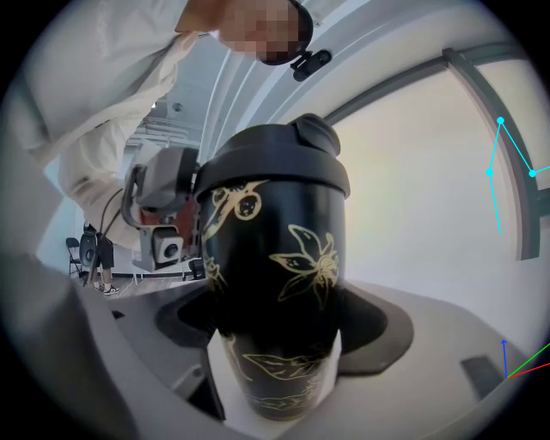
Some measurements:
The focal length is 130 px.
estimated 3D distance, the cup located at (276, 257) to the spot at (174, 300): 3.0 inches
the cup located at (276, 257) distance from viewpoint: 2.6 inches
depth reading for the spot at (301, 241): 2.6 inches
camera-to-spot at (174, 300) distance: 2.5 inches
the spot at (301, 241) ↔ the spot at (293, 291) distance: 1.1 inches
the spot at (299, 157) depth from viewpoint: 2.7 inches
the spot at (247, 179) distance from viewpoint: 2.6 inches
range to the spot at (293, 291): 2.6 inches
